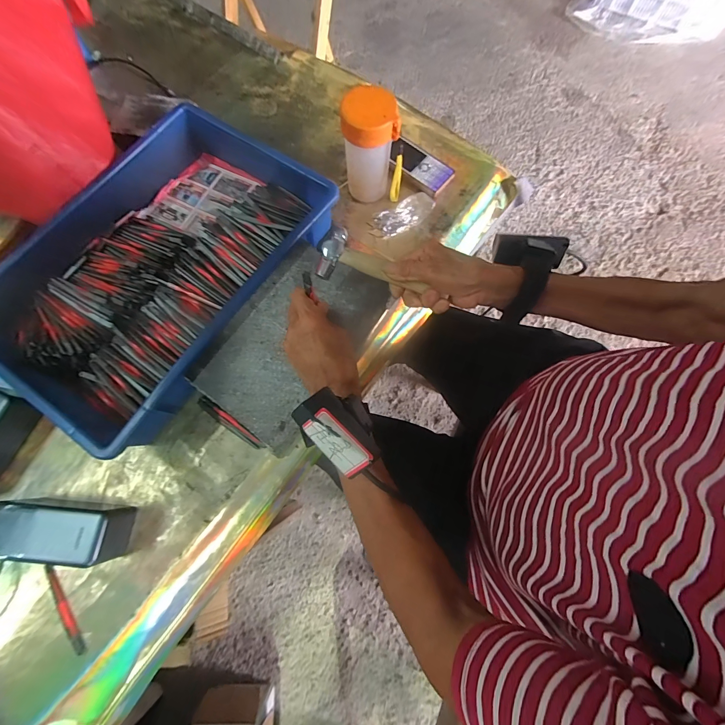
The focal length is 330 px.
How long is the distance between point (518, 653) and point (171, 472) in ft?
1.275

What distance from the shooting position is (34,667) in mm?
340

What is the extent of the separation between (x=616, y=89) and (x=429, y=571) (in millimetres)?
1894

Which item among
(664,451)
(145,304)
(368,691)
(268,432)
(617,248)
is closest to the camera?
(664,451)

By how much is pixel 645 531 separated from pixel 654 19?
7.026 ft

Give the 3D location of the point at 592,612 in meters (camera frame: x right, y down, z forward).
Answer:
(0.136, 0.147, 0.193)

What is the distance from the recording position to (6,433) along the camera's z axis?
1.269 ft

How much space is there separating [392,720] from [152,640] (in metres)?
0.699

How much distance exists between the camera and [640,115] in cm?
123.9

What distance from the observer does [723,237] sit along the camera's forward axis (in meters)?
1.076

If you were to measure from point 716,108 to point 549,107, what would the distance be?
1.995 feet

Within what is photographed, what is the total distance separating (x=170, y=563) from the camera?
0.372 m

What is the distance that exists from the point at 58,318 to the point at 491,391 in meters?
0.602

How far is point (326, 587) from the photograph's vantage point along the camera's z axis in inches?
32.20

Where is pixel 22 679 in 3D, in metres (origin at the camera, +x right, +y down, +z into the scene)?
(-0.354, 0.330, 0.340)

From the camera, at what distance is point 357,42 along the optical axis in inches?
54.92

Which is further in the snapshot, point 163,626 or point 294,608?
point 294,608

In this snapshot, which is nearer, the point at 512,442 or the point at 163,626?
the point at 512,442

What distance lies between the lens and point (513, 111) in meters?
1.278

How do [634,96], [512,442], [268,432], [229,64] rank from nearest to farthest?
[512,442], [268,432], [229,64], [634,96]

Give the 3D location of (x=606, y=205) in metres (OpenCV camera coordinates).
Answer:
(0.848, -0.545, 1.136)

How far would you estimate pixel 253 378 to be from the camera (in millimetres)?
378

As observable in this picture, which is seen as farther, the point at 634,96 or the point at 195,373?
the point at 634,96
